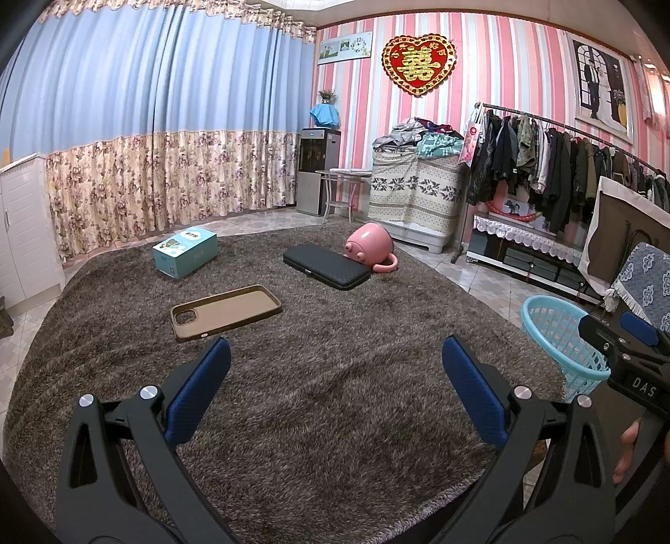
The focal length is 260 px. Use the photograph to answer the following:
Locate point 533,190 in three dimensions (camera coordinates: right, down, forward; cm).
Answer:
(167.6, -64.1, 163.2)

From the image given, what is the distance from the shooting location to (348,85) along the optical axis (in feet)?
8.304

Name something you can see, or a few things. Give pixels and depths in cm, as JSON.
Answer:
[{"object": "tan phone case", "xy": [226, 312], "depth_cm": 32.7}, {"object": "teal box", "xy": [185, 252], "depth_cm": 38.2}, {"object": "brown shaggy table", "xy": [335, 419], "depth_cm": 19.6}, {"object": "tipped pink mug", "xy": [371, 253], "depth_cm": 46.0}, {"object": "black case", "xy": [327, 266], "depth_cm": 44.8}]

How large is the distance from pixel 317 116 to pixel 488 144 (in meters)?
1.926

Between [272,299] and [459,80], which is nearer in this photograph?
[272,299]

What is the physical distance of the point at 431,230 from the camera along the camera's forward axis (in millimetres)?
2069

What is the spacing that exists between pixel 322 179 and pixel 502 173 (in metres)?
1.908

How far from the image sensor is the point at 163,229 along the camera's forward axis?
2.048 meters

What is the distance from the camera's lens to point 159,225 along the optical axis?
78.92 inches

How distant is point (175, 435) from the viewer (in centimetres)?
4.9

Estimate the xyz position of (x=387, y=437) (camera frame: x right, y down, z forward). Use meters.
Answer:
(0.044, 0.142, 0.178)

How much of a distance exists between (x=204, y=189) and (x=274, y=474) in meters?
2.675

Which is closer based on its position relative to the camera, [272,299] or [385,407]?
[385,407]

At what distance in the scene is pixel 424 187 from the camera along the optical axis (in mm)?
1986

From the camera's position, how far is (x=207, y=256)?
441 mm

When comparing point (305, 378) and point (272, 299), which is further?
point (272, 299)

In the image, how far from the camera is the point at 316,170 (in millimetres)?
2823

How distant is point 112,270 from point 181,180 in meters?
2.142
